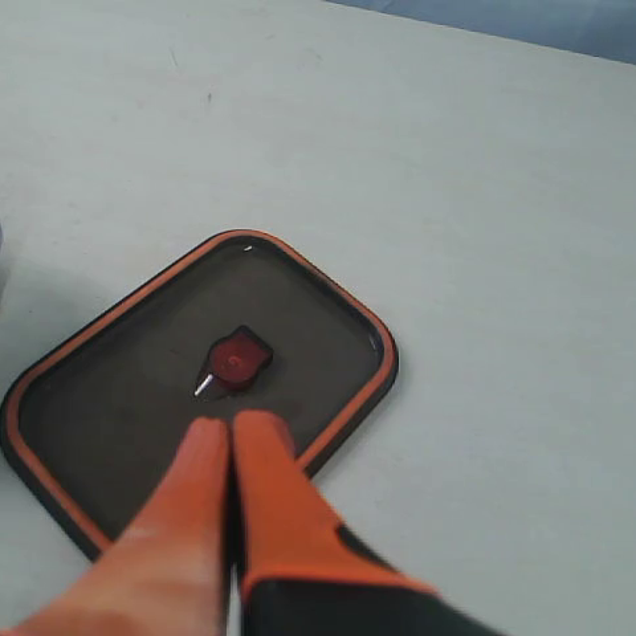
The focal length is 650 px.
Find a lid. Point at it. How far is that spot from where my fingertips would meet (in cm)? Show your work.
Where the fingertips would meet: pixel (237, 474), depth ≈ 12.0 cm
Lid: pixel (240, 327), depth ≈ 40.2 cm
Ahead = object depth - fingertip depth = 40.2 - 12.0 = 28.2 cm
Right of the fingertips ≈ 0.6 cm
Down from the fingertips ≈ -1.1 cm
Straight-line distance = √(ahead² + right² + down²) = √(28.2² + 0.6² + (-1.1)²) = 28.2 cm
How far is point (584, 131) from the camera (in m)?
0.577
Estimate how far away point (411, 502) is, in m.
0.362
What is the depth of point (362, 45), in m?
0.614
